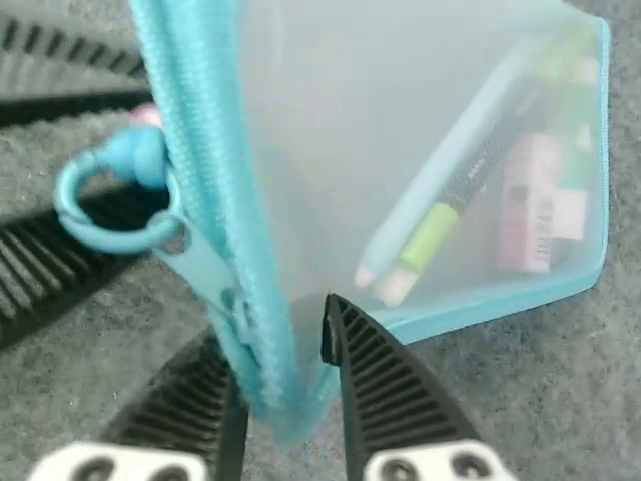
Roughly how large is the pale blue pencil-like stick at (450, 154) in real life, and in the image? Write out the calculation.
Real size ~ 12.7 cm
Edges: (356, 284), (534, 40)
Size in the image = sqrt((534 - 356)**2 + (284 - 40)**2) = 302 px
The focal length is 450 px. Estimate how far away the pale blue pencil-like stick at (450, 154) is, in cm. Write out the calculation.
Distance = focal length * real size / size in the image = 450 * 12.7 / 302 = 18.9 cm
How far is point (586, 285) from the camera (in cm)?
21.7
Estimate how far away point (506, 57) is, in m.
0.187
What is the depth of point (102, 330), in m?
0.182
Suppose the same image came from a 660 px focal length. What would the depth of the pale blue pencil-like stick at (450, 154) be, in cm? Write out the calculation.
Distance = focal length * real size / size in the image = 660 * 12.7 / 302 = 27.8 cm
